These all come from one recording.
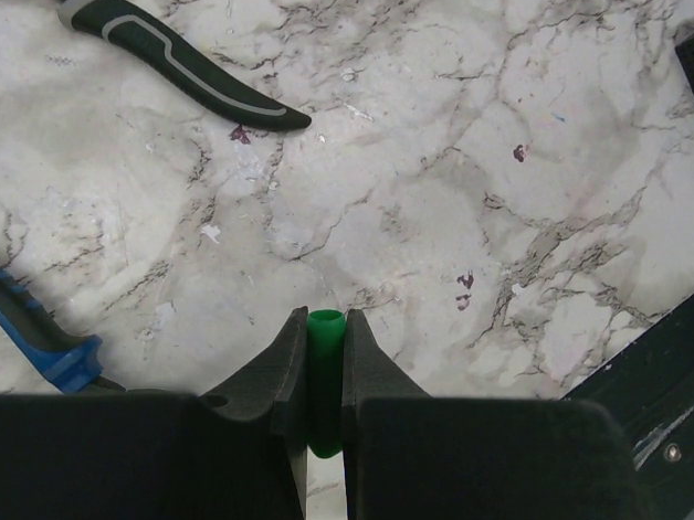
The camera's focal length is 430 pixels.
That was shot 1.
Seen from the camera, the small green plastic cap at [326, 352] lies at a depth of 114 mm.
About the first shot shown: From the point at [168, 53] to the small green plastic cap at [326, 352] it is 145 mm.
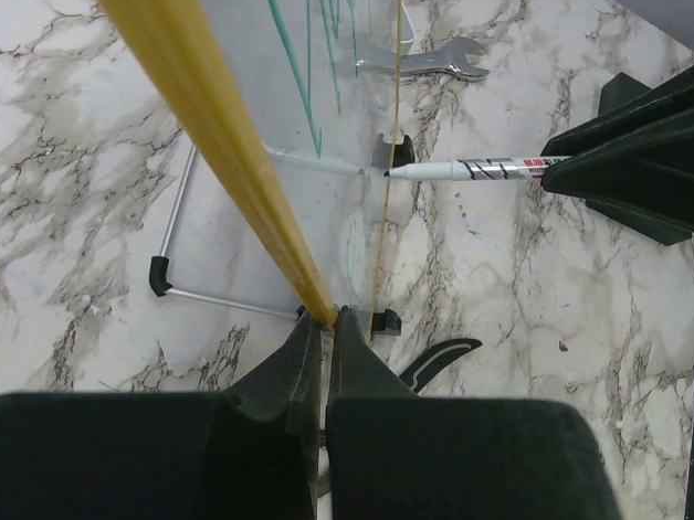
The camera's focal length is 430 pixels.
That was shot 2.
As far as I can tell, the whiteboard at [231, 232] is 314 mm from the camera.
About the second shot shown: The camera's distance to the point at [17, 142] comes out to 294 mm.
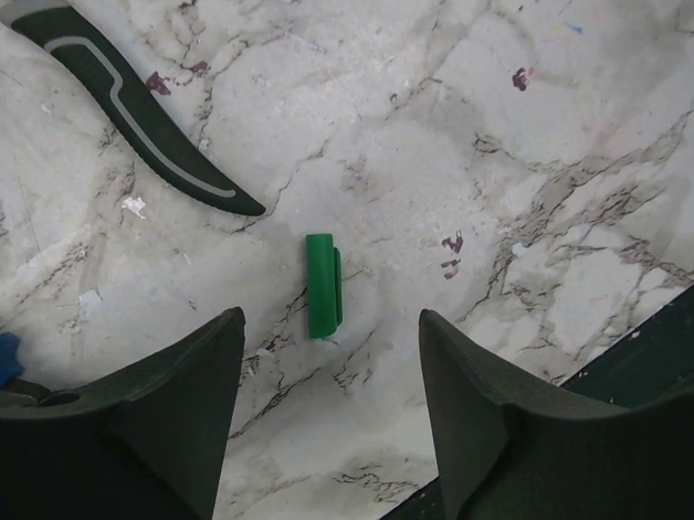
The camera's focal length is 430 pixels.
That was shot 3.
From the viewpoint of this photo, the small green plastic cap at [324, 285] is 174 mm away.
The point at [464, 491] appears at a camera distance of 90 mm.
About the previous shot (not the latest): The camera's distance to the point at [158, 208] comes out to 305 mm.
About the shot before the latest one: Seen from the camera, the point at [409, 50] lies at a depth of 400 mm.
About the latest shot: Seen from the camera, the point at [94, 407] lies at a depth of 64 mm.
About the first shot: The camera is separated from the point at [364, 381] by 84 mm.
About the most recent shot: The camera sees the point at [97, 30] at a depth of 148 mm.
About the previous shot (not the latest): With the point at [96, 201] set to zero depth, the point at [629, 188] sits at -111 mm.
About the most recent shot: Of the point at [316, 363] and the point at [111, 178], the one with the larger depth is the point at [316, 363].
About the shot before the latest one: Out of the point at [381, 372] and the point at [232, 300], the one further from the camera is the point at [232, 300].
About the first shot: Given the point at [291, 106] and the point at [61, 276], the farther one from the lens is the point at [291, 106].
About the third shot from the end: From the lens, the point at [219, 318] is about 195 mm away.
